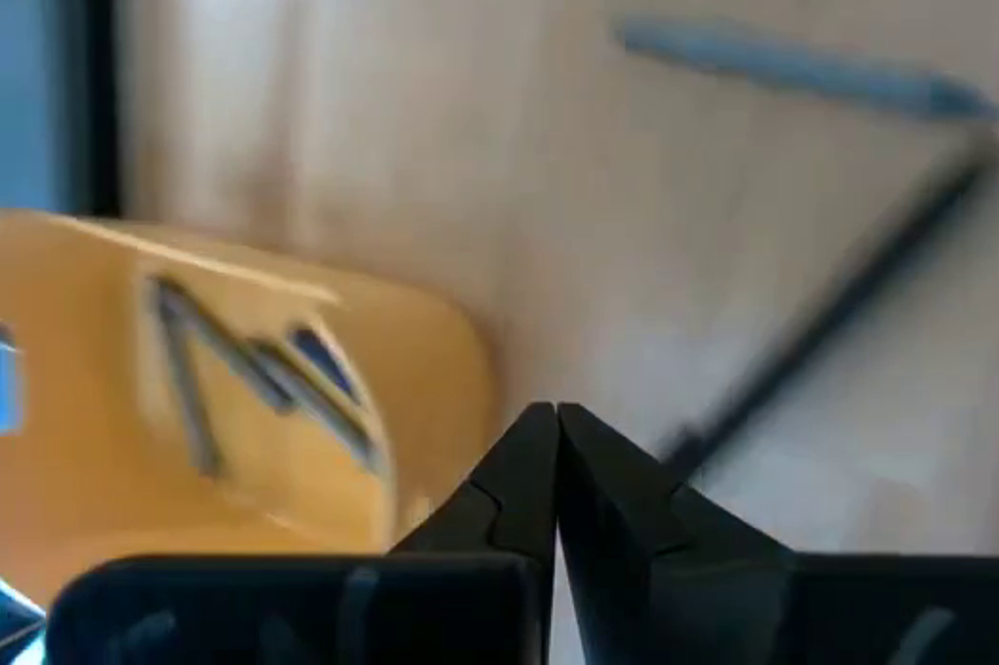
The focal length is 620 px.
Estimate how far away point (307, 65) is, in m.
0.22
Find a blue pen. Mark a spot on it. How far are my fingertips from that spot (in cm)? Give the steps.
Where the fingertips would meet: at (564, 435), depth ~ 11.0 cm
Blue pen: at (708, 46), depth ~ 16.1 cm
Ahead = object depth - fingertip depth = 16.1 - 11.0 = 5.1 cm
Right of the fingertips ~ 4.3 cm
Down from the fingertips ~ -9.3 cm
Distance = sqrt(ahead**2 + right**2 + down**2) = sqrt(5.1**2 + 4.3**2 + (-9.3)**2) = 11.4 cm
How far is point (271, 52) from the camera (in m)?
0.22
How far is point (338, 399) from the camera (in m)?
0.24
